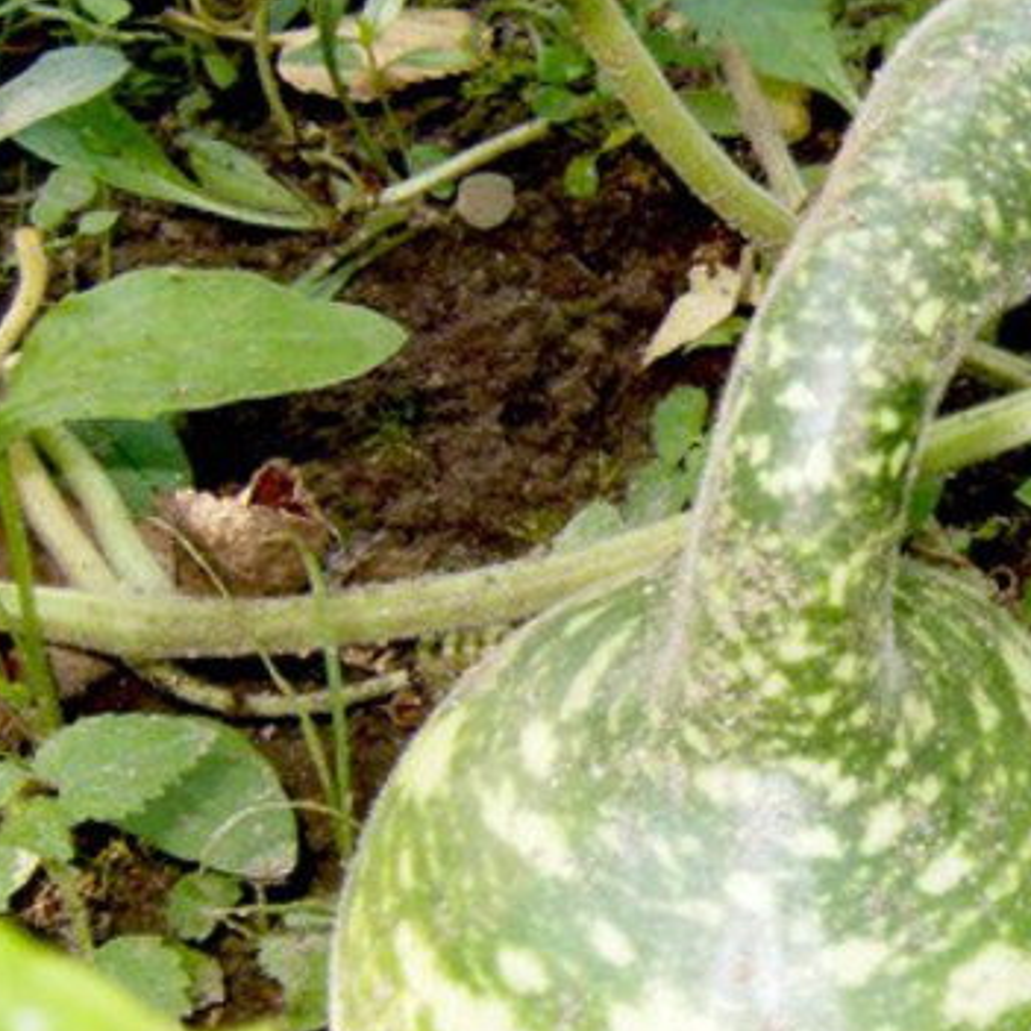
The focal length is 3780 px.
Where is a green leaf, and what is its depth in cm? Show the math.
Position in the image: (183, 348)
Endpoints: (13, 371), (400, 327)
Span in the image = sqrt((400 - 13)^2 + (371 - 327)^2) = 389 px
True span ≈ 8.1 cm
Distance from the camera = focal length * true span / span in the image = 3780 * 8.1 / 389 = 78.7 cm
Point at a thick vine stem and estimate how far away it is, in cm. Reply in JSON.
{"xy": [630, 57], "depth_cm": 78.6}
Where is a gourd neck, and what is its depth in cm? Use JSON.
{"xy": [932, 274], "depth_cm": 61.6}
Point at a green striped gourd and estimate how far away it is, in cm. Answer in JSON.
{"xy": [838, 791], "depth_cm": 65.0}
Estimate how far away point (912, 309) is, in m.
0.616
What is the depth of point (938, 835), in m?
0.656
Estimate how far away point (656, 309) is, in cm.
93.7
